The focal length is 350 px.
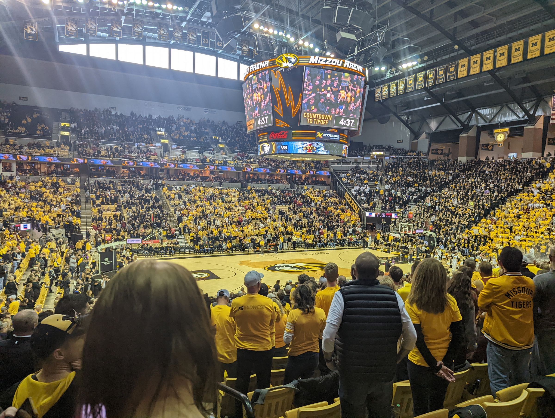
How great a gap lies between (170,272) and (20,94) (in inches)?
1632

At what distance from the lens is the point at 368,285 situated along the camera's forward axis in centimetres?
285

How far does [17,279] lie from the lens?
12.9m

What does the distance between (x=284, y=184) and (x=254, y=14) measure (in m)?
18.6

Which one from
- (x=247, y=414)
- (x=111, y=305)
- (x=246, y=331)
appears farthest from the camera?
(x=246, y=331)

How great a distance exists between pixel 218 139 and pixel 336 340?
1577 inches

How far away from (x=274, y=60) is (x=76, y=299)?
16.1 meters

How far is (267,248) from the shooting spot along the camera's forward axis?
24547mm

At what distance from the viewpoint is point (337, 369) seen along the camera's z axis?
3072 millimetres

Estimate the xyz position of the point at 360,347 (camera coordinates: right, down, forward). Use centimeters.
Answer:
(66, 110, 276)

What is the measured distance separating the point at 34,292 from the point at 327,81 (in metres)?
14.9

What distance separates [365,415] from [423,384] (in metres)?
0.76

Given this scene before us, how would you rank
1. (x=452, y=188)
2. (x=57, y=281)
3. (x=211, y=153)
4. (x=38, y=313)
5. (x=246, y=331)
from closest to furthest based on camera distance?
1. (x=246, y=331)
2. (x=38, y=313)
3. (x=57, y=281)
4. (x=452, y=188)
5. (x=211, y=153)

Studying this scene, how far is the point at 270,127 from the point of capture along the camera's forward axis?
18094mm

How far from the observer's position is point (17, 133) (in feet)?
97.5

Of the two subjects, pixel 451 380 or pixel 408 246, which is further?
pixel 408 246

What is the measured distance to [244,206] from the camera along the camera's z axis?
3003cm

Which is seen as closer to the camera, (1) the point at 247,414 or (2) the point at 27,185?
(1) the point at 247,414

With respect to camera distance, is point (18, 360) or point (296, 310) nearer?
point (18, 360)

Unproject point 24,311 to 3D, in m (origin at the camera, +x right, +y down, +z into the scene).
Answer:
(-2.36, 0.95, 3.23)

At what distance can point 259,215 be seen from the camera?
28.6 meters

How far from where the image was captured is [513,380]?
3.79m

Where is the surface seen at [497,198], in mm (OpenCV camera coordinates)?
(16545, -782, 26016)
